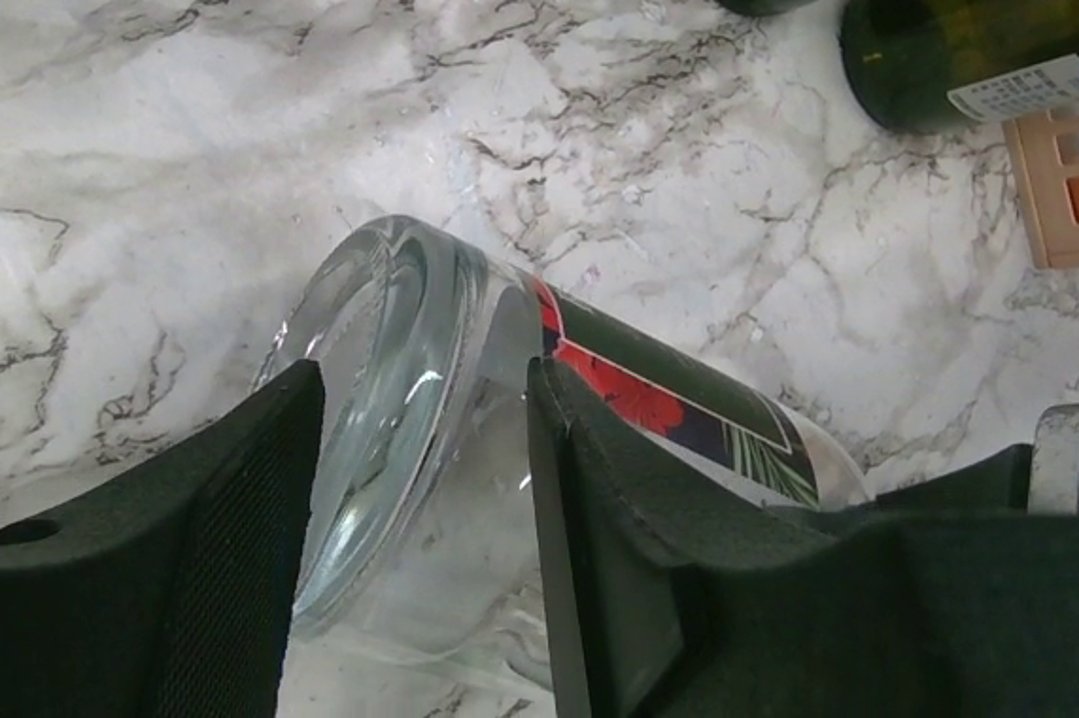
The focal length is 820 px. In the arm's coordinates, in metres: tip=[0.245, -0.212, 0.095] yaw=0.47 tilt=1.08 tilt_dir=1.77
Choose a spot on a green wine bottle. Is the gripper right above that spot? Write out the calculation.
Green wine bottle: at (1066, 8)
Going straight down, the gripper lands at: (404, 378)
Error right in the image ≈ 0.225 m
Error up in the image ≈ 0.120 m
Image right, in the arm's axes = (cos(yaw), sin(yaw)) = (cos(0.47), sin(0.47)) = (0.892, 0.453)
Image up, in the arm's axes = (-sin(yaw), cos(yaw)) = (-0.453, 0.892)
Move = error right × image right + error up × image up = 0.225 × (0.892, 0.453) + 0.120 × (-0.453, 0.892) = (0.146, 0.209) m
Goal = tip + move = (0.245, -0.212) + (0.146, 0.209) = (0.391, -0.003) m
Length of the move = √(0.146² + 0.209²) = 0.255 m
Lined up (within 0.02 m)? 0.255 ≥ 0.02, so no
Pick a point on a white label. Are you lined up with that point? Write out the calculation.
White label: at (1055, 84)
Going straight down, the gripper lands at: (404, 378)
Error right in the image ≈ 0.242 m
Error up in the image ≈ 0.103 m
Image right, in the arm's axes = (cos(yaw), sin(yaw)) = (cos(0.47), sin(0.47)) = (0.892, 0.453)
Image up, in the arm's axes = (-sin(yaw), cos(yaw)) = (-0.453, 0.892)
Move = error right × image right + error up × image up = 0.242 × (0.892, 0.453) + 0.103 × (-0.453, 0.892) = (0.169, 0.202) m
Goal = tip + move = (0.245, -0.212) + (0.169, 0.202) = (0.414, -0.010) m
Length of the move = √(0.169² + 0.202²) = 0.263 m
Lined up (within 0.02 m)? 0.263 ≥ 0.02, so no
